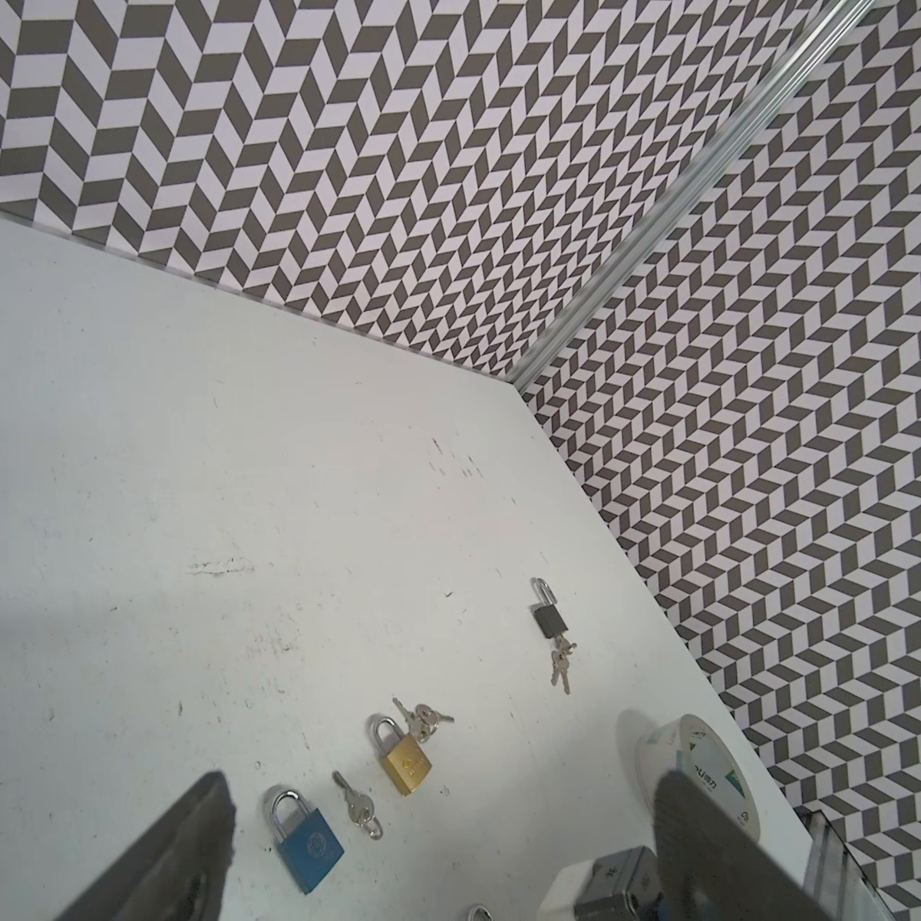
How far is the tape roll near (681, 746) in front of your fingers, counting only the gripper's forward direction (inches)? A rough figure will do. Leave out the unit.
10
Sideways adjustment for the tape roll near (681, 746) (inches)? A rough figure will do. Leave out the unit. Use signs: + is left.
-8
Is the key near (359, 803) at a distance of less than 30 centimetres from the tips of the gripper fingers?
Yes
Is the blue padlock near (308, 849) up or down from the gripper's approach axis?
down
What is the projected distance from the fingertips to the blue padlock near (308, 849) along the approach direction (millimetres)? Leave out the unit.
90
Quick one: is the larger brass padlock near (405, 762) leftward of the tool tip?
Yes
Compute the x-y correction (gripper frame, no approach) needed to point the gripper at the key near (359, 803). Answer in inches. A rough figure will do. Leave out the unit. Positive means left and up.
+2, -7
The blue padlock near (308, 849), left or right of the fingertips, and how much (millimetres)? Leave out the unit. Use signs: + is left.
+60
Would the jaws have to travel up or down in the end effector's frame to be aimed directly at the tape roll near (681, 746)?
down
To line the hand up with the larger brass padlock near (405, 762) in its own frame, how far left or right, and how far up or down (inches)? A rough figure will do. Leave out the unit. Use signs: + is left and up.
+1, -7
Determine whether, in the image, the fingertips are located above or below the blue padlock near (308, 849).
Above
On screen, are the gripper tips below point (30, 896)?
No
